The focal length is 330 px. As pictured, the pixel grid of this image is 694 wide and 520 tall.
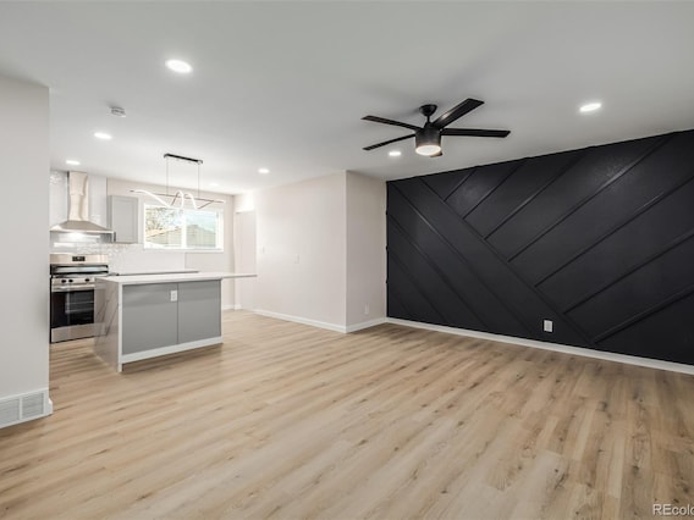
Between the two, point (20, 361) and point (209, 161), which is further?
point (209, 161)

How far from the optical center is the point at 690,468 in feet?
6.58

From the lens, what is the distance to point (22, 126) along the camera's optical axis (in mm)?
2436

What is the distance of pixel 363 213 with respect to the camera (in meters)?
5.65

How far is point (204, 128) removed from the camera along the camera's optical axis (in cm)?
343

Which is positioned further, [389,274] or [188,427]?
[389,274]

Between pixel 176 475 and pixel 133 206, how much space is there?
5273mm

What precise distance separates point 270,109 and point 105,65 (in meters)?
1.22

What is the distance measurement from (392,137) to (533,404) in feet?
9.73

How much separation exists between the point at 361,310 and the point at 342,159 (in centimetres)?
248

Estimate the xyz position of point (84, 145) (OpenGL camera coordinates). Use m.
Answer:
(-3.17, 1.38, -3.94)

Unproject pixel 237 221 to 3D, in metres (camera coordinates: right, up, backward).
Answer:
(-2.52, 0.89, -7.57)

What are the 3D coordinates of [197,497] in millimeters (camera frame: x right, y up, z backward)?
(-770, -1220, -1689)

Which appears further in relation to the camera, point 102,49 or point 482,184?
point 482,184

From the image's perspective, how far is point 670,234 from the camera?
12.1ft

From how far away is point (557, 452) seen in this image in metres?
2.15

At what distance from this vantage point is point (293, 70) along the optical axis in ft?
7.74

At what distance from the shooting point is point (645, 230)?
3807mm

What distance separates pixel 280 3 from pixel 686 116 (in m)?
3.85

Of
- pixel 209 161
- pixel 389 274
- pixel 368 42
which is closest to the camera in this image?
pixel 368 42

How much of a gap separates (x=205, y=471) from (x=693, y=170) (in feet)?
17.1

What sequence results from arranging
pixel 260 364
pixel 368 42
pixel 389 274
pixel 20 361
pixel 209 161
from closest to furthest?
pixel 368 42
pixel 20 361
pixel 260 364
pixel 209 161
pixel 389 274

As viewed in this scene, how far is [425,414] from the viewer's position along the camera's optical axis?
2.63 meters
